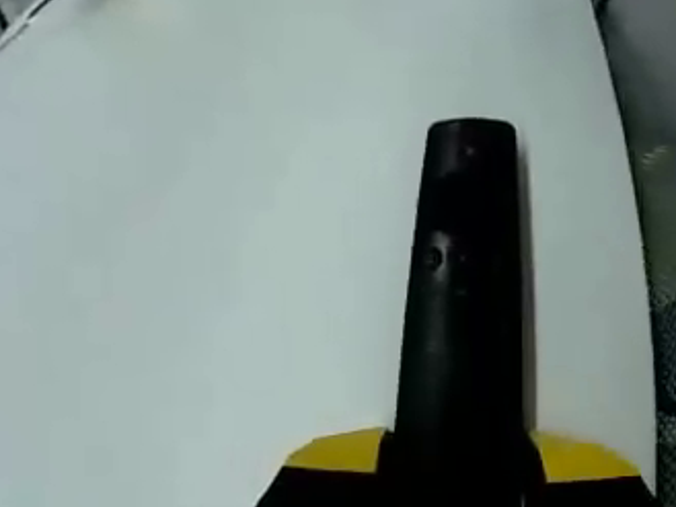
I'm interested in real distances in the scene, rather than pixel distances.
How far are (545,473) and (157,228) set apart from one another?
0.20m

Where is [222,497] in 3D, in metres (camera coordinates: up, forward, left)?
(-0.091, 0.142, 0.049)

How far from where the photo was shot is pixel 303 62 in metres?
0.25

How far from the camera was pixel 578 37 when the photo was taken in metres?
0.20

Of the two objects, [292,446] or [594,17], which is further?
[594,17]

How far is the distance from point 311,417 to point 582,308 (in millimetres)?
104

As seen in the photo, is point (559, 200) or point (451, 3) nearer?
point (559, 200)

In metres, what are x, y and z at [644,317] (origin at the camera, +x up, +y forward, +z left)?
(-0.025, 0.123, -0.104)

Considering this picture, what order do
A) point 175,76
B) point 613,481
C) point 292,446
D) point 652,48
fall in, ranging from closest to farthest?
point 613,481
point 292,446
point 652,48
point 175,76

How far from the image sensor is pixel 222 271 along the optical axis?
18.8cm

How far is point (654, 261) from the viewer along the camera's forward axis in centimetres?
15.3

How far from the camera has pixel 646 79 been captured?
18.1 cm

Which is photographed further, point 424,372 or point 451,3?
point 451,3

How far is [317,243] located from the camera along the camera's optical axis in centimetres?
18.2

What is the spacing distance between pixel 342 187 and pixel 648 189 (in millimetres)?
146

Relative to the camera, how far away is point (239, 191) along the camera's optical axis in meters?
0.21

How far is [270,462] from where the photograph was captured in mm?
144

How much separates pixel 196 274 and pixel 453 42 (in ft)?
0.61

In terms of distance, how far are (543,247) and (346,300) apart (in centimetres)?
7.8

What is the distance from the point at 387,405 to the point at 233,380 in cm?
6.1

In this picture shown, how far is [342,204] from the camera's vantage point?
18.8 centimetres

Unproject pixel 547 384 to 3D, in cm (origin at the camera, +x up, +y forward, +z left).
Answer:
(-4.5, 12.7, -6.6)

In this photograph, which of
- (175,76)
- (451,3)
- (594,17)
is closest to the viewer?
(594,17)
